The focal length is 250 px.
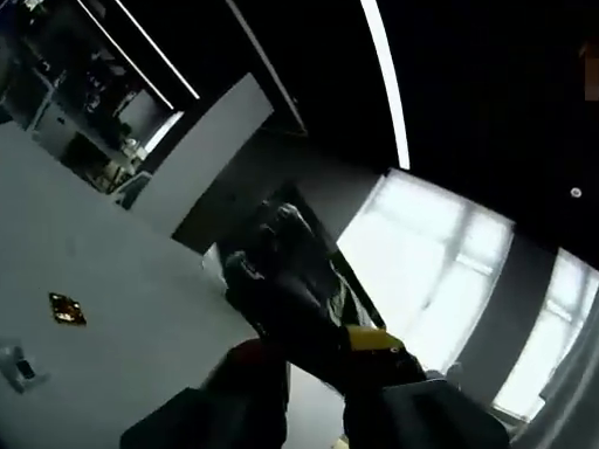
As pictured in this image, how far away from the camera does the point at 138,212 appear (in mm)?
2471

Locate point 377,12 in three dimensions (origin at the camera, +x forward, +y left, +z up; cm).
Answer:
(112.2, -50.5, 139.6)

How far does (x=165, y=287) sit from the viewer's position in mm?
664

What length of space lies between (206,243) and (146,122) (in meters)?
3.689

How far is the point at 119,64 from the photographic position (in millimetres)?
3304

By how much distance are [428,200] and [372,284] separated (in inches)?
47.04

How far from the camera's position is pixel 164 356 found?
1.238 feet

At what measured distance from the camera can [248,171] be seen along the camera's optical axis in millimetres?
3784

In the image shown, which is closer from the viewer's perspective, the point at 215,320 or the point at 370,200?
the point at 215,320

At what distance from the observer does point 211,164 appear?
9.733 feet

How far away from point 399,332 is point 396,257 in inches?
31.79

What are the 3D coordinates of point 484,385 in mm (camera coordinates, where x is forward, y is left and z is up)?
(1446, -1711, -1547)

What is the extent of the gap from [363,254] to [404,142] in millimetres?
1285

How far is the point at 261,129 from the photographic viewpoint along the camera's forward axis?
13.694 ft

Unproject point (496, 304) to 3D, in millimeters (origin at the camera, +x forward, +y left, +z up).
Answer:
(1767, -1924, -820)

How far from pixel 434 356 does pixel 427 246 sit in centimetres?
117.8

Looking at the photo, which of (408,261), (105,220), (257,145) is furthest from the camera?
(257,145)

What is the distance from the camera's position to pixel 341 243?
9.300ft

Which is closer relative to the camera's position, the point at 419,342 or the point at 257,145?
the point at 419,342

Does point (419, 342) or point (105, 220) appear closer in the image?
point (105, 220)

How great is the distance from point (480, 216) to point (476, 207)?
0.418 ft

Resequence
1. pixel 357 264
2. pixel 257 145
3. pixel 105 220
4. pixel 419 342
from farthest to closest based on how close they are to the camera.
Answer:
pixel 257 145 → pixel 357 264 → pixel 419 342 → pixel 105 220

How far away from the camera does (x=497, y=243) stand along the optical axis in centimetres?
205.1
